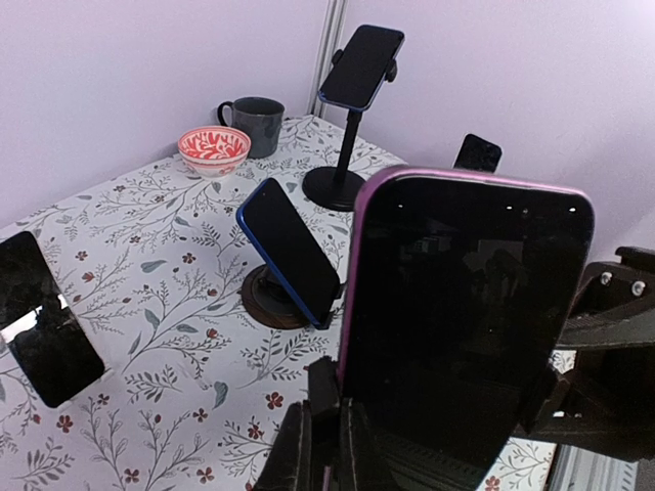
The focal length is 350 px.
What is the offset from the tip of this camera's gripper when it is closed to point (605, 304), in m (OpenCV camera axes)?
(0.136, -0.021, 0.036)

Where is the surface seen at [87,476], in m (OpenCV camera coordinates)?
(-0.193, 0.192, 0.194)

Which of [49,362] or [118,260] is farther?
[118,260]

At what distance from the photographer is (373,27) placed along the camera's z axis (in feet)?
1.389

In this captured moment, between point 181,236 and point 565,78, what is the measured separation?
0.675m

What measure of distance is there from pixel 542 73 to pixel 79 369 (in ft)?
2.551

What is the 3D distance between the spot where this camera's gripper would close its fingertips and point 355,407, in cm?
1.3

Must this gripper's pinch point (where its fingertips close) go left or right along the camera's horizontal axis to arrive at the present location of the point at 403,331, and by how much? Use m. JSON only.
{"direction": "right", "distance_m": 0.020}

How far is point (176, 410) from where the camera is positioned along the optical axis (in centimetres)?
26.2

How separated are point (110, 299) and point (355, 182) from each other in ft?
1.346

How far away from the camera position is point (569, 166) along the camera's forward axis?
0.534 m

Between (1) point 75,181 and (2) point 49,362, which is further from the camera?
(1) point 75,181

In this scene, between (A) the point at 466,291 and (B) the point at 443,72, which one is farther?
(B) the point at 443,72

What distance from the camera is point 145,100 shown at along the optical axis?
473mm

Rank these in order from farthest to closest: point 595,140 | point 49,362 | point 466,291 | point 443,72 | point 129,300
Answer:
point 443,72, point 595,140, point 129,300, point 49,362, point 466,291

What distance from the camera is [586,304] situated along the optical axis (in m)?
0.138

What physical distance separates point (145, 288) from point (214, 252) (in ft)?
0.321

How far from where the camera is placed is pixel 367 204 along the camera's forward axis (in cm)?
7.6

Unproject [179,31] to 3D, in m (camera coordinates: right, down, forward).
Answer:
(-0.226, -0.328, 0.446)

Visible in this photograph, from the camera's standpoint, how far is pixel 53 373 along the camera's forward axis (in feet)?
0.718

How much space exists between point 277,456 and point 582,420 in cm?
13.5

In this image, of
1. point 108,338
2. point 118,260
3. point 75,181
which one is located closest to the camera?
point 108,338

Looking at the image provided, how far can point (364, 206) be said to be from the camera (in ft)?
0.249

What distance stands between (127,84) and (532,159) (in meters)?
0.717

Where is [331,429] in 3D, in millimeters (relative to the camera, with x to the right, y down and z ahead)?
(2, 51, 86)

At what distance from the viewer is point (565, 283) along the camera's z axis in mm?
84

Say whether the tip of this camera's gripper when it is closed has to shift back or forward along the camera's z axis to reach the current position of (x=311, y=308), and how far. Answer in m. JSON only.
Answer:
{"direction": "forward", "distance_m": 0.243}
